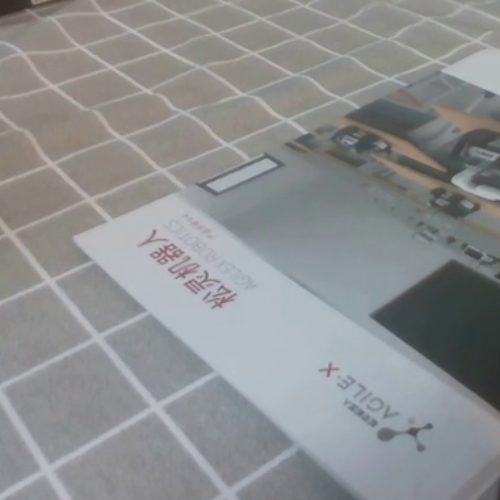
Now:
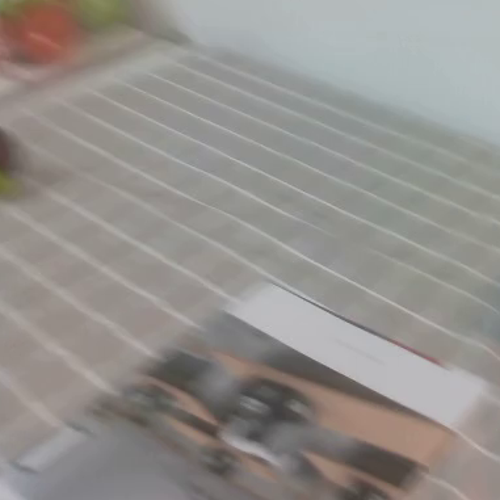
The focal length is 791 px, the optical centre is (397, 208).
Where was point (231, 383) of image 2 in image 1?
[458, 135]
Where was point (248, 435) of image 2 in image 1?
[487, 182]
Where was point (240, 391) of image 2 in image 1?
[472, 143]
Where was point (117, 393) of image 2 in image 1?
[320, 135]
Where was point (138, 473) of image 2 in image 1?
[351, 206]
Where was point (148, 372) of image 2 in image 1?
[357, 120]
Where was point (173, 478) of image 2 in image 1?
[396, 215]
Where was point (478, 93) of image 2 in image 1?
out of view
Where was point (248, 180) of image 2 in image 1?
out of view
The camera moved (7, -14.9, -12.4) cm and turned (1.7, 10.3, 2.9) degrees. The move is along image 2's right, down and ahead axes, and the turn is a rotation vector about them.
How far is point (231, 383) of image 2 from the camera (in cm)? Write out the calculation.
Match in image 1: (458, 135)
Lens distortion: small
Corrected for the turn = (458, 135) rotated by (-1.7, -10.3, -2.9) degrees = (312, 159)
Parallax in y = 159 - 383 = -224 px
Pixels from centre = 159 - 208 = -49 px
Depth = (focal length · move down - pixels from centre · move ahead) / parallax = (791 · (-14.9) - (-49) · (-12.4)) / (-224) = (-11785.9 - 607.6) / (-224) = -12393.5 / (-224) = 55.3 cm
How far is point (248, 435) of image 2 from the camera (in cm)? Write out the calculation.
Match in image 1: (487, 182)
Lens distortion: small
Corrected for the turn = (487, 182) rotated by (-1.7, -10.3, -2.9) degrees = (344, 205)
Parallax in y = 205 - 435 = -230 px
Pixels from centre = 205 - 208 = -3 px
Depth = (focal length · move down - pixels from centre · move ahead) / parallax = (791 · (-14.9) - (-3) · (-12.4)) / (-230) = (-11785.9 - 37.2) / (-230) = -11823.1 / (-230) = 51.4 cm
